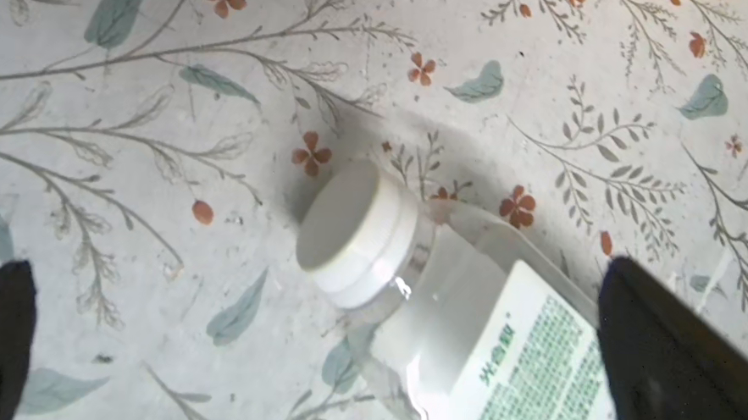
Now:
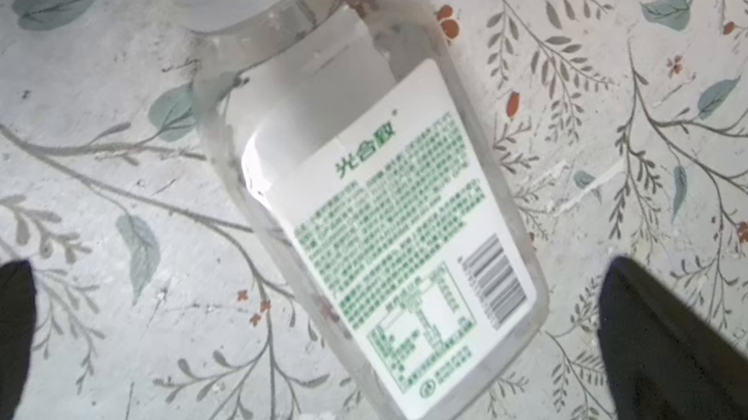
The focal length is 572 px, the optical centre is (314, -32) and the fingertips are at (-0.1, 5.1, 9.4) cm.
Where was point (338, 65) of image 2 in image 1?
[455, 292]
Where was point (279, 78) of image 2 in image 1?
[414, 317]
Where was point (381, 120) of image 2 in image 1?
[500, 325]
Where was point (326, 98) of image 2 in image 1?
[455, 323]
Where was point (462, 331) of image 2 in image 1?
out of view
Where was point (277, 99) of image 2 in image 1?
[418, 337]
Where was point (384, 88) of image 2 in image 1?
[495, 294]
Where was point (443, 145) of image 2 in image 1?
[556, 324]
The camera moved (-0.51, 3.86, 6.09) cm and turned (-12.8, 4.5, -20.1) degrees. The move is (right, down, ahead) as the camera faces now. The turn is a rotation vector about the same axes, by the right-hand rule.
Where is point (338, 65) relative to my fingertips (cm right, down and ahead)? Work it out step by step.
In image 1: (455, 292)
Lens distortion: small, but non-square pixels can throw off triangulation
Depth ≈ 13.1 cm
Right of the camera = (x - centre x) · depth / focal length = (338 - 314) · 13.1 / 572 = 0.5 cm
Down from the camera = (y - centre y) · depth / focal length = (65 - (-32)) · 13.1 / 572 = 2.2 cm
From the fingertips = (right, down, depth) - fingertips = (0.5, 2.2, 13.1) - (-0.1, 5.1, 9.4) = (0.6, -2.9, 3.7) cm
Between the fingers? no
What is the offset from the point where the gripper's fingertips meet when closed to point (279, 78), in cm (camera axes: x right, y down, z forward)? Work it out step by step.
In image 1: (414, 317)
Lens distortion: small, but non-square pixels can throw off triangulation
Depth ≈ 12.8 cm
Right of the camera ≈ -0.8 cm
Down from the camera ≈ 2.3 cm
From the fingertips = (right, down, depth) - fingertips = (-0.8, 2.3, 12.8) - (-0.1, 5.1, 9.4) = (-0.7, -2.8, 3.4) cm
Between the fingers? no
